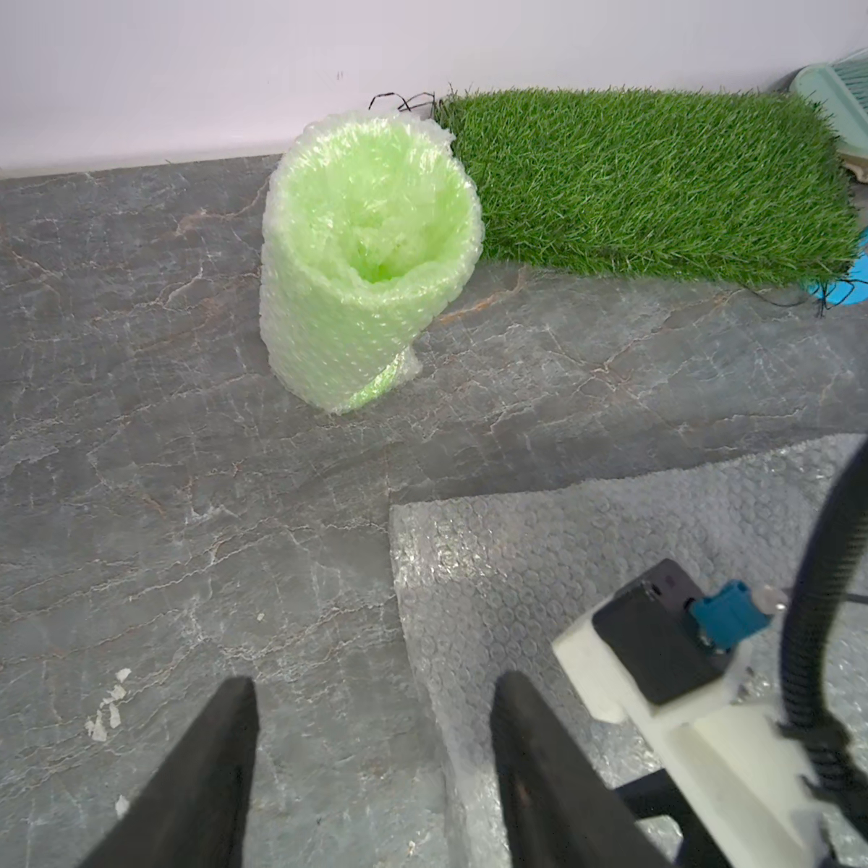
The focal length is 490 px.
Determine how far the end effector tips are from the green goblet seen at (366, 254). Roughly is fine.
Answer:
0.20 m.
